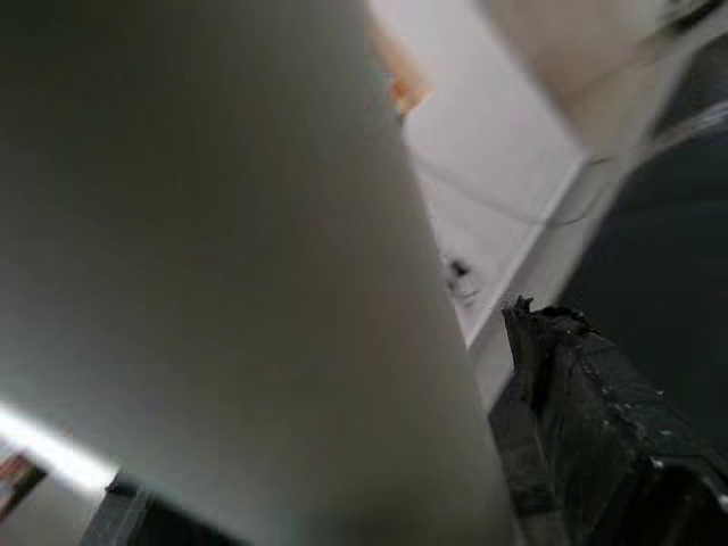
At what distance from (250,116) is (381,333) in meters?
0.021

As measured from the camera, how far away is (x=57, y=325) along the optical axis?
37 millimetres

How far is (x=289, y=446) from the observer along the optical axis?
4.4cm

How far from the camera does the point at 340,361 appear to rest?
0.131 ft

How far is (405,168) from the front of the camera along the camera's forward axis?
0.043 meters

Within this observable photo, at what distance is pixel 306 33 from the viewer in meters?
0.034

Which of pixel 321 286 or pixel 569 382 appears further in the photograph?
pixel 569 382

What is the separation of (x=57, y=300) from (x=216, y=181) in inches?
0.63

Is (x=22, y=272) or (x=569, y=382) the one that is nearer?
(x=22, y=272)

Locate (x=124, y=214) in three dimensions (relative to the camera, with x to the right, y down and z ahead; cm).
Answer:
(-1.8, -0.4, 3.4)

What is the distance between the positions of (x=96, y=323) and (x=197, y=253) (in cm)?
1.0

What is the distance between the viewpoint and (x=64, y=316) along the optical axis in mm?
37

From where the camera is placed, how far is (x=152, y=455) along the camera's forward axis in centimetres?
4.5

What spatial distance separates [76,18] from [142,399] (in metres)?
0.031

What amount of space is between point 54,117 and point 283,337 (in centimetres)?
2.3

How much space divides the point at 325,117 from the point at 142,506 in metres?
0.058

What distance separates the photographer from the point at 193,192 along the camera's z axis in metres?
0.034

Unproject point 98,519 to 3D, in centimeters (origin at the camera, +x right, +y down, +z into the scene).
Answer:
(-4.4, 4.2, 7.6)

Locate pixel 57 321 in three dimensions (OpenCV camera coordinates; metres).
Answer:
(-0.024, 0.004, 0.036)

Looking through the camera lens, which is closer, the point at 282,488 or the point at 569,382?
the point at 282,488

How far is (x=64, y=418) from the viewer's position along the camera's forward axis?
0.206 ft
